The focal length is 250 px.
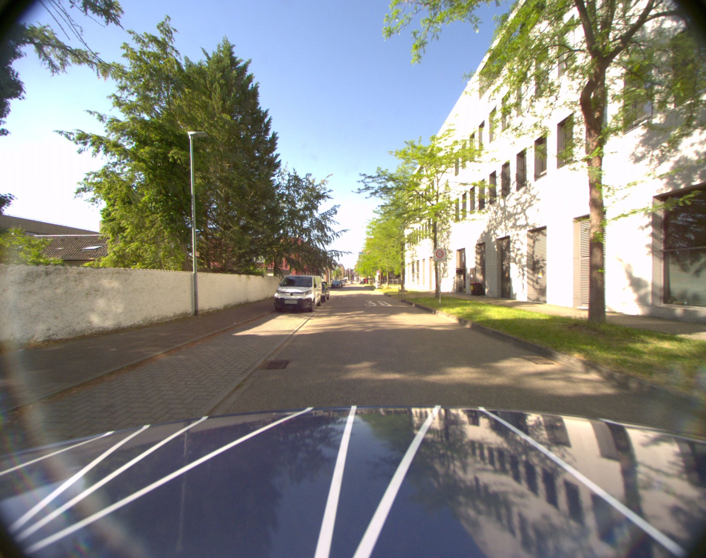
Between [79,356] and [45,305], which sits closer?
[79,356]

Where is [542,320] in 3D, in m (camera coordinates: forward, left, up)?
(8.72, -6.62, -1.35)

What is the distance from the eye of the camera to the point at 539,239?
1409 centimetres

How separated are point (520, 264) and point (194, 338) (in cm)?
1700

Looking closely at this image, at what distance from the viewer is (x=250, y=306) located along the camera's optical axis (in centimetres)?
1443

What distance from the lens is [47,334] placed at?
18.0ft

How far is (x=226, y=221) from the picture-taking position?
1387 cm

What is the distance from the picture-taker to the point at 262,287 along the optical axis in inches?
689

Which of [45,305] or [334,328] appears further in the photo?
[334,328]

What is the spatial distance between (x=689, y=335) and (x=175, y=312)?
15.2 metres

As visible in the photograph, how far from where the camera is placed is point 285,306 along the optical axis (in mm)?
11590

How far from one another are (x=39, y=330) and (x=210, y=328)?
11.5ft

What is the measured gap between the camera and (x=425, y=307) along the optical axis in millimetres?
13356

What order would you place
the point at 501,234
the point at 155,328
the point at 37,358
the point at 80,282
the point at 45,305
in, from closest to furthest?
the point at 37,358 < the point at 45,305 < the point at 80,282 < the point at 155,328 < the point at 501,234

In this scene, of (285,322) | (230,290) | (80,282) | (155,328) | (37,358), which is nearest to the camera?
(37,358)

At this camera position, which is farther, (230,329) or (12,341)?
(230,329)

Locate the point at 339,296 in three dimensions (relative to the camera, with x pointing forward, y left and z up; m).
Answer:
(25.11, 1.55, -1.54)

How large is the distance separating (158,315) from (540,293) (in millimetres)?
18073

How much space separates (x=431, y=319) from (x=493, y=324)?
9.62 feet

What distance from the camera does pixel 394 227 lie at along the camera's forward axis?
89.4 ft

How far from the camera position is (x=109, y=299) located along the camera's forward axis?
659 cm

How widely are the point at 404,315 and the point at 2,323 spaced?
454 inches

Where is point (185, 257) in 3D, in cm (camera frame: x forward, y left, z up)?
(1207, 823, 116)
